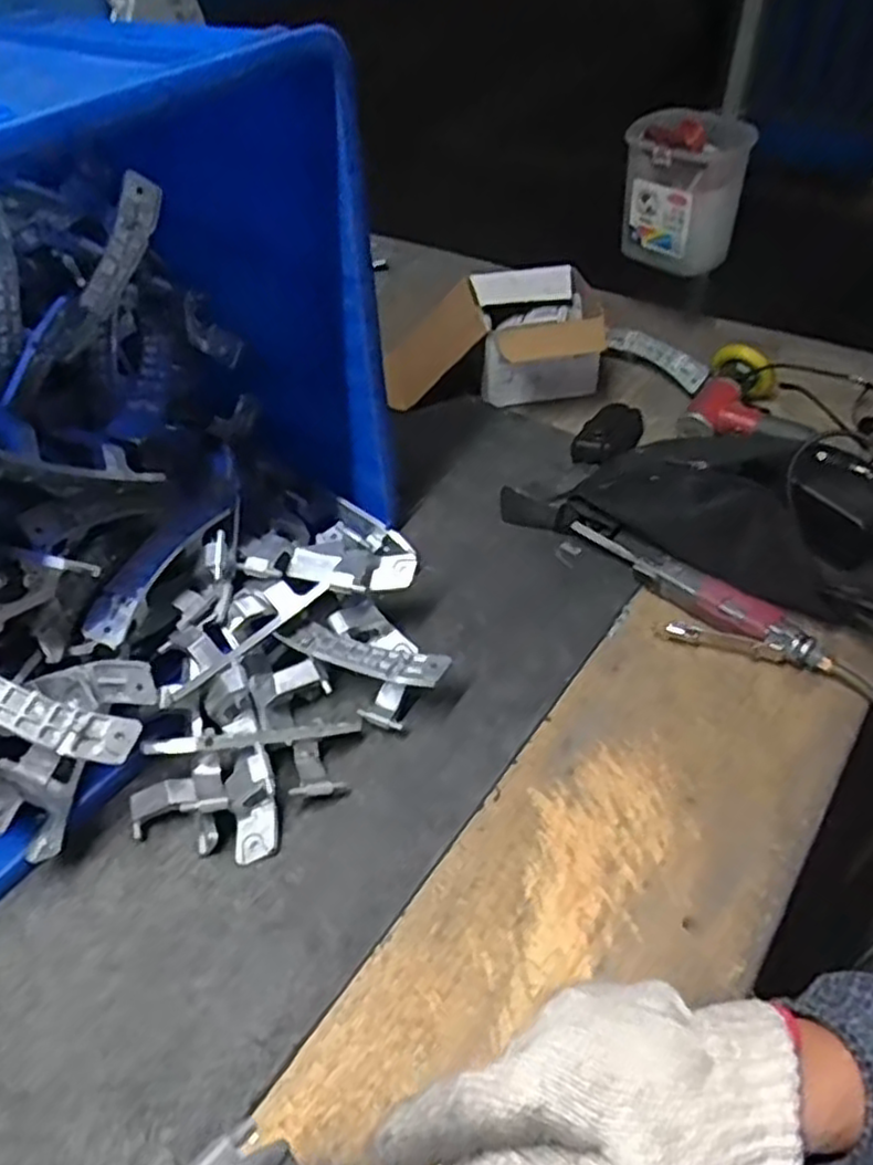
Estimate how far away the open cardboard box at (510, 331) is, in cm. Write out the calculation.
Endpoints: (384, 358), (606, 341)
Physical size ≈ 26.2 cm
Size in the image = √((606 - 384)² + (358 - 341)²) = 223 px
Focal length ≈ 780 px
Distance = focal length × physical size / size in the image = 780 × 26.2 / 223 = 91.6 cm
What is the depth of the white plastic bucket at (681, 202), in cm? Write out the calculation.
Endpoints: (689, 108), (689, 277)
Physical size ≈ 20.1 cm
Size in the image = 277 - 108 = 169 px
Distance = focal length × physical size / size in the image = 780 × 20.1 / 169 = 92.8 cm
